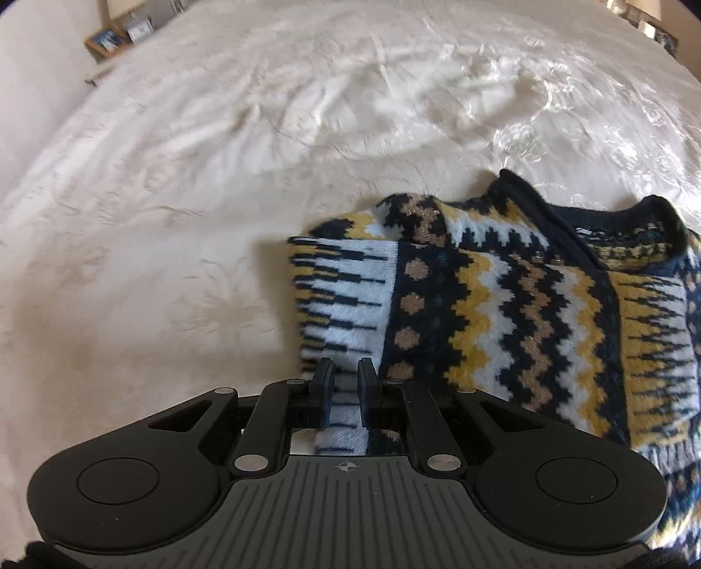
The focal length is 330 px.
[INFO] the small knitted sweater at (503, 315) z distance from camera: 6.1 in
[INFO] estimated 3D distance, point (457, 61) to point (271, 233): 13.4 in
